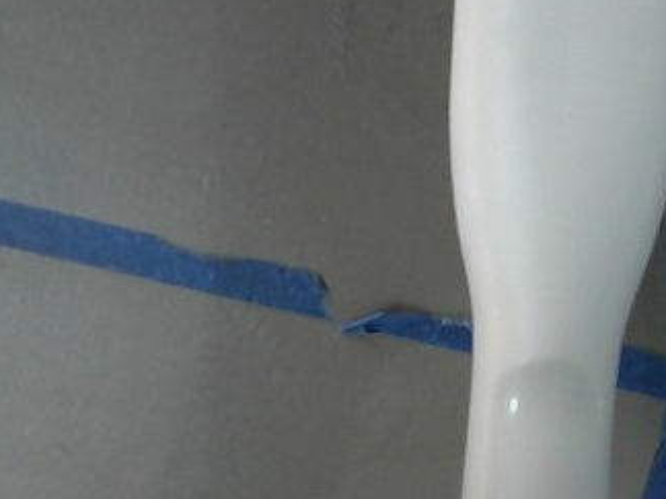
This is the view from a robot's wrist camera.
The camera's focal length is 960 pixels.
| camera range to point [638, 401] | 20.6 centimetres |
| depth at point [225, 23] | 20.0 centimetres |
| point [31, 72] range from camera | 20.7 centimetres |
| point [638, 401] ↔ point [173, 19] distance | 12.9 centimetres |
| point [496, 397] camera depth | 15.6 centimetres |
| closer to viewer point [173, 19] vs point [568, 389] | Point [568, 389] |
